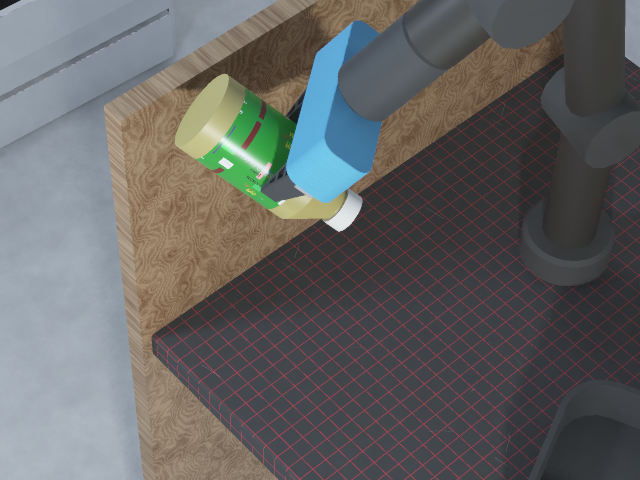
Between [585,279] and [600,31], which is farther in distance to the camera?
[585,279]

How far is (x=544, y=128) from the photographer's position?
162.8 centimetres

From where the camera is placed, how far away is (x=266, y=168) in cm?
120.5

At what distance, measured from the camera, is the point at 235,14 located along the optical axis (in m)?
2.89

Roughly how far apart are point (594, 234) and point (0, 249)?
4.240ft

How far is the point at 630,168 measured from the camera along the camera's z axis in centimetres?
160.0

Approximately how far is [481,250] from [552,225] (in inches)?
3.11

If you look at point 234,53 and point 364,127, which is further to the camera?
point 234,53

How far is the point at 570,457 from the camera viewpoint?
4.609 feet

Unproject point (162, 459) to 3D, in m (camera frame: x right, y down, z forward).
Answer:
(-0.148, 0.206, 1.633)

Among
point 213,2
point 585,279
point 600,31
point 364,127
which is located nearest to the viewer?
point 364,127

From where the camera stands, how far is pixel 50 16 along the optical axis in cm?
248.6

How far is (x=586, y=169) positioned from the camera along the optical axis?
55.63 inches

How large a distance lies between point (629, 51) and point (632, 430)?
1.54 m

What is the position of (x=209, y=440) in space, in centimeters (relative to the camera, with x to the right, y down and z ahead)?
(-10.7, 19.4, 167.8)

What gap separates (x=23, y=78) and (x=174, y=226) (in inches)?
50.75

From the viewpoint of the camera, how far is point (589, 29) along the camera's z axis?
127.1 centimetres
